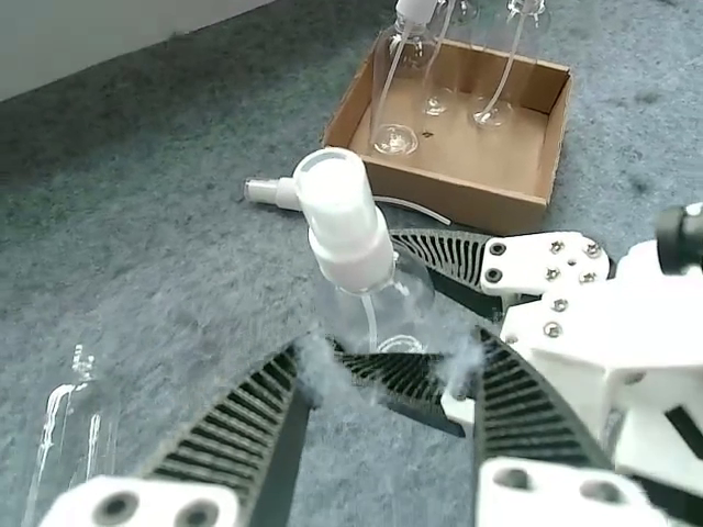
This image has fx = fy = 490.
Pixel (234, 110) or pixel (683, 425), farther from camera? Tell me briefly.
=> I think pixel (234, 110).
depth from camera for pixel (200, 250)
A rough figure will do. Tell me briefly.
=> Roughly 344 millimeters from the viewpoint.
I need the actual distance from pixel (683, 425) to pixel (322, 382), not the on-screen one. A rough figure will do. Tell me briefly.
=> They're about 89 millimeters apart.
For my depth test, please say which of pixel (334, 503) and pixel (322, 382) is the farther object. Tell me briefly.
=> Pixel (334, 503) is the farther one.
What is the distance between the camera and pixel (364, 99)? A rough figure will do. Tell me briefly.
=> Estimated at 405 millimeters.
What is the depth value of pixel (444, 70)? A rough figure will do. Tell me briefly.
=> Approximately 424 millimeters.
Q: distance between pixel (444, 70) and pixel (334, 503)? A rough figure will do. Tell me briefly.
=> Estimated: 344 millimeters.
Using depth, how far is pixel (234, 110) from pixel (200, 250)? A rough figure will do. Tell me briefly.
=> Approximately 142 millimeters.
